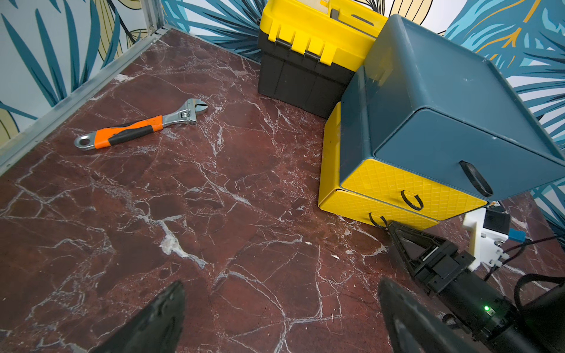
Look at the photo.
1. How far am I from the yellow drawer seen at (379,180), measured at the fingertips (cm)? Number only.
22.1
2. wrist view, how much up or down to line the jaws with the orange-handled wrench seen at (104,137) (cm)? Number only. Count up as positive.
0.2
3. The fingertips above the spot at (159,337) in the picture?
yes
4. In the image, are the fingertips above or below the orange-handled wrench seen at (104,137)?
below
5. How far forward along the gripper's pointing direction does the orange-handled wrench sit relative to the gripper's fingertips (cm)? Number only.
22.7
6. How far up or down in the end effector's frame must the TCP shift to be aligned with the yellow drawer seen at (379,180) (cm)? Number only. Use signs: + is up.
-3.8
